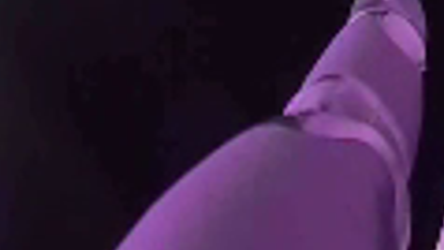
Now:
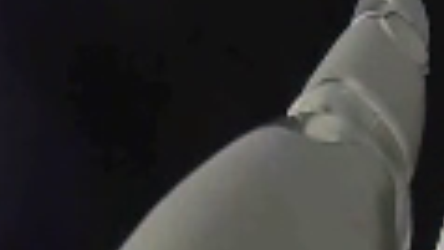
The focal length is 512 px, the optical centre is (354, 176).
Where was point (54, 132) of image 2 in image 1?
[87, 178]
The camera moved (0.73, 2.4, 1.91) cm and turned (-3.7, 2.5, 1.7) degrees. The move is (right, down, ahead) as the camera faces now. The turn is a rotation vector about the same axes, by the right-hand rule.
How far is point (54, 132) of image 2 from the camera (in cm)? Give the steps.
Same point in image 1: (87, 178)
Lens distortion: too large to triangulate
Estimated depth ≈ 71.5 cm
